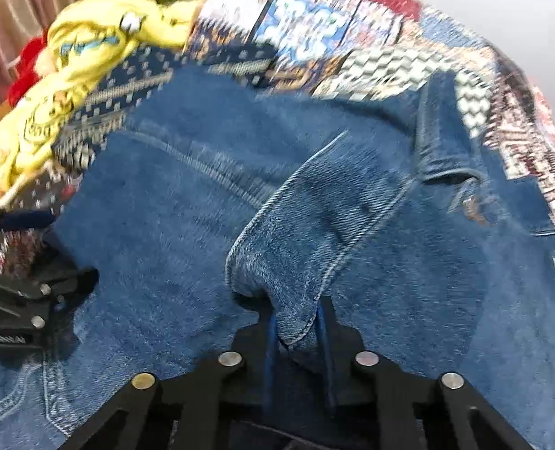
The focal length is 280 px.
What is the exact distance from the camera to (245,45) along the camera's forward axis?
348 millimetres

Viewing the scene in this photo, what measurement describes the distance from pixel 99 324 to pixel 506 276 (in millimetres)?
269

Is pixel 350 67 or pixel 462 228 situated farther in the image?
pixel 350 67

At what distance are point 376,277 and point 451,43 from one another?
1.470 ft

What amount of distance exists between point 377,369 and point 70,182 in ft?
0.940

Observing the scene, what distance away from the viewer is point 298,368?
4.54 inches

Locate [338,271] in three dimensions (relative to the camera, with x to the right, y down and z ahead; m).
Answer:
(0.030, 0.022, 0.132)

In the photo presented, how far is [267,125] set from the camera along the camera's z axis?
0.624 feet

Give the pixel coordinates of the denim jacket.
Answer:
[301,227]

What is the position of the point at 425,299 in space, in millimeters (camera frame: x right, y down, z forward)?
(80, 40, 132)

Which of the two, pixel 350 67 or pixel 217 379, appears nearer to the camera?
pixel 217 379

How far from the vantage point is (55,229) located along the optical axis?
0.164 metres

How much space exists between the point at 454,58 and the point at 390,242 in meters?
0.341

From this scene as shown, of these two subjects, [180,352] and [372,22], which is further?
[372,22]

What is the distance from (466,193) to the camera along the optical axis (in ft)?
0.536

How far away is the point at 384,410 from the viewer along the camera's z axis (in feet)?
0.171

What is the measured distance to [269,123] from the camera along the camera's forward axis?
0.192m

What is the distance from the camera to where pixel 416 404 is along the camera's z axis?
0.057 metres
